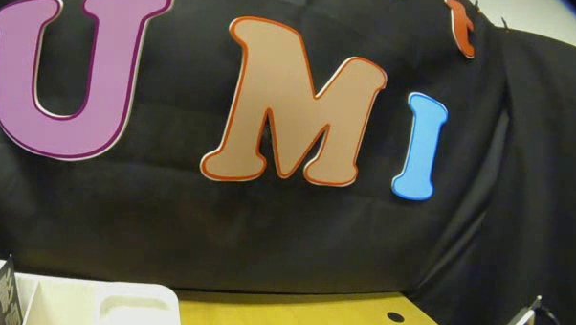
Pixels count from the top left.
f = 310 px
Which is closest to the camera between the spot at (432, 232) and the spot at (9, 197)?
The spot at (9, 197).
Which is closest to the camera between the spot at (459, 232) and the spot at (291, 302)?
The spot at (291, 302).
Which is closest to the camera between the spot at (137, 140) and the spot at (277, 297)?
The spot at (137, 140).
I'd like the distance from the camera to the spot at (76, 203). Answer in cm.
Around 42.1 cm.
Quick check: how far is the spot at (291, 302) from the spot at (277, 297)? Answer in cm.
Around 3.8 cm.
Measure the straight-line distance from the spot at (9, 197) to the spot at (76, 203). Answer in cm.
Around 13.9 cm.
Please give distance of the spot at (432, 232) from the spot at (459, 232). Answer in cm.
Around 14.3 cm.
